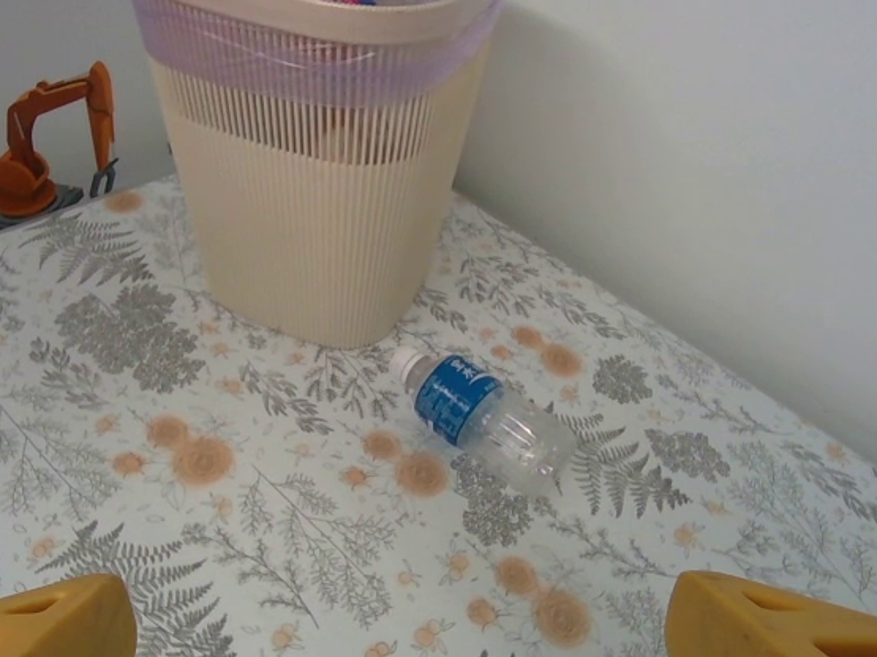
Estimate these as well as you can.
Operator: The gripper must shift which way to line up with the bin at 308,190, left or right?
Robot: left
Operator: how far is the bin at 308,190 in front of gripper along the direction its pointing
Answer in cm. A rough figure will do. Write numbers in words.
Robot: thirty-nine centimetres
